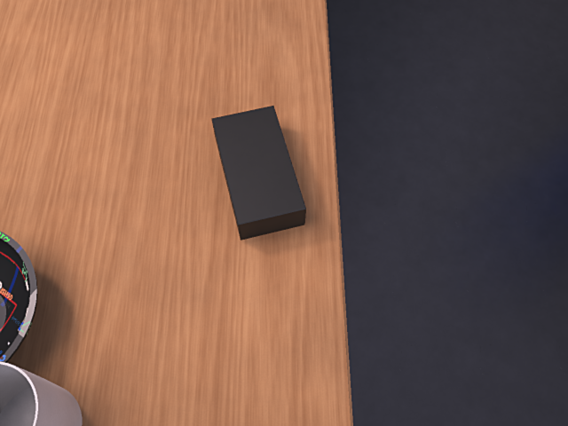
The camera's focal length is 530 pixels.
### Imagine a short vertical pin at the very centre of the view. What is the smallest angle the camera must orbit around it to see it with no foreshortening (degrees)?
About 64 degrees

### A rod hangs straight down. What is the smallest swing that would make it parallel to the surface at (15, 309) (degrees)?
About 53 degrees

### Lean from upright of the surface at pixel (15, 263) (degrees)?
About 39 degrees

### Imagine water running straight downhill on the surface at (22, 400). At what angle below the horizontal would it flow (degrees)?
About 0 degrees

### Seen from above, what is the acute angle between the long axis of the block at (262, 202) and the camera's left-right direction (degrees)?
About 75 degrees

